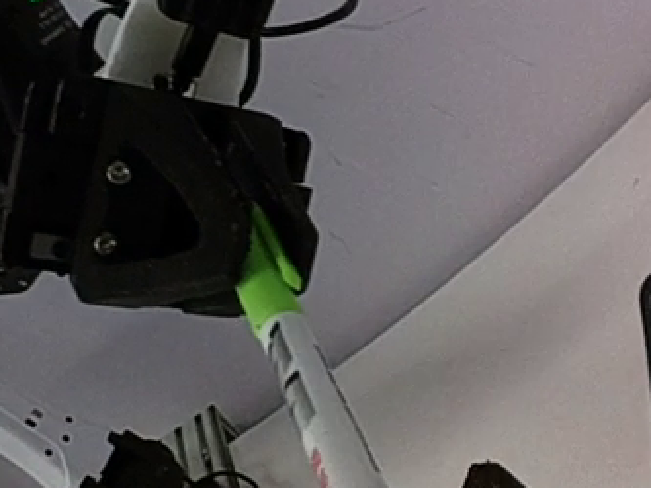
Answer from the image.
How far off is point (x=20, y=22) from whoever took this picture? Tell me briefly. Answer: 247 mm, roughly.
Looking at this photo, what's the depth of point (x=274, y=131)? Tell me briefly. Answer: Estimated at 200 mm.
Say how far point (x=233, y=418) is from point (x=442, y=350). Tell me briefly. Answer: Approximately 248 mm.
Is point (x=397, y=4) nearer the camera than point (x=61, y=252), or is it the reverse? Tell me briefly. Answer: Looks like point (x=61, y=252).
Distance of point (x=20, y=22) relative to point (x=397, y=4)? Answer in a sentence. Answer: They're about 468 mm apart.
What's the difference between how far point (x=233, y=418) is and how far point (x=522, y=447) is from the camera? Tell me briefly. Answer: Roughly 232 mm.
